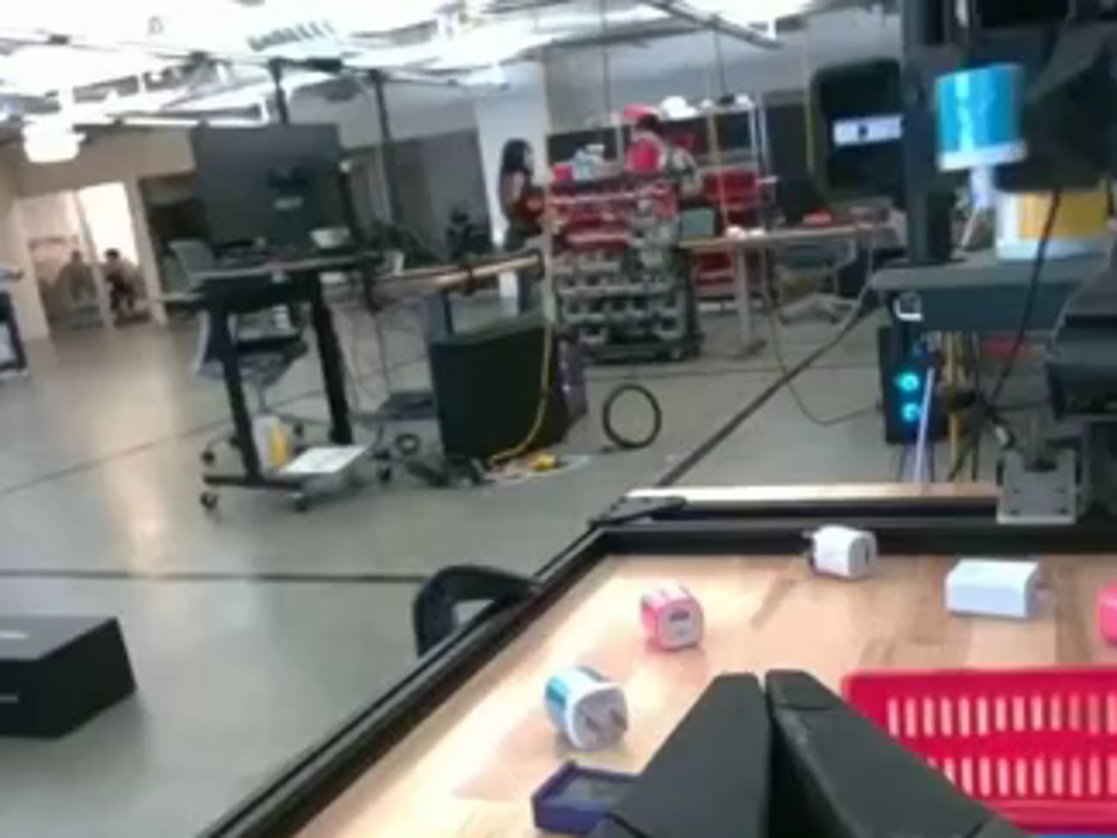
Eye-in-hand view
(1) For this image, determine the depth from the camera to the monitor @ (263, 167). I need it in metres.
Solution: 3.74 metres
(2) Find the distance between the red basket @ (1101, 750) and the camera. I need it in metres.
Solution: 0.44 metres
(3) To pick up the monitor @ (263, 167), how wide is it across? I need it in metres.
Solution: 0.49 metres
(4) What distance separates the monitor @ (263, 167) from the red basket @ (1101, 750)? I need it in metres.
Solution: 3.85 metres
